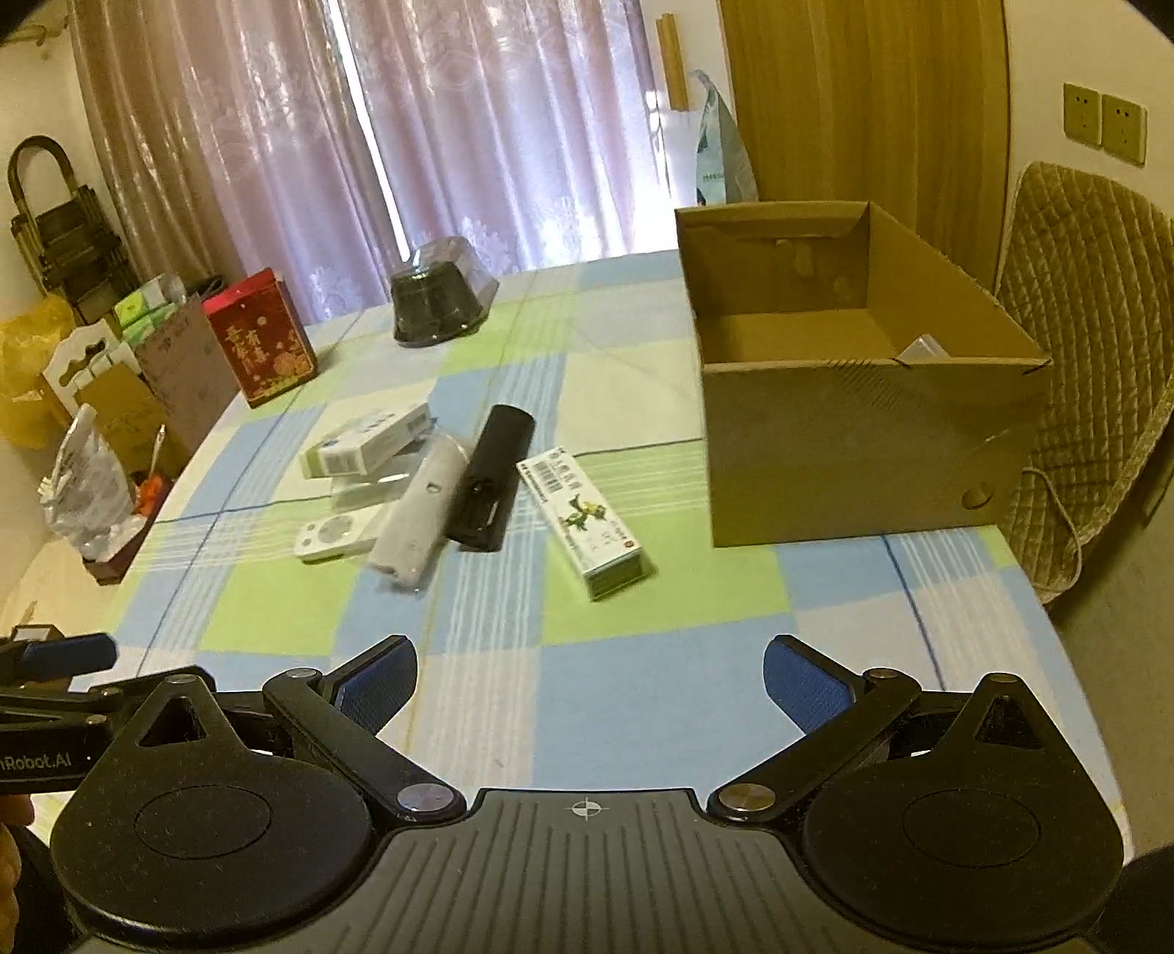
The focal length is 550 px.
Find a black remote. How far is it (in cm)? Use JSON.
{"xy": [487, 487], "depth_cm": 40.0}
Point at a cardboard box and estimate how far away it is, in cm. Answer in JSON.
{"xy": [866, 448], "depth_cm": 27.1}
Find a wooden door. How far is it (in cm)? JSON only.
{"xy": [866, 96], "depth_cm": 54.7}
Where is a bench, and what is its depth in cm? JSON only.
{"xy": [660, 704], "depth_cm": 27.2}
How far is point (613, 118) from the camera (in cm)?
122.1
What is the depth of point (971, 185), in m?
0.619
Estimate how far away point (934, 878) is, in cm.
3.8
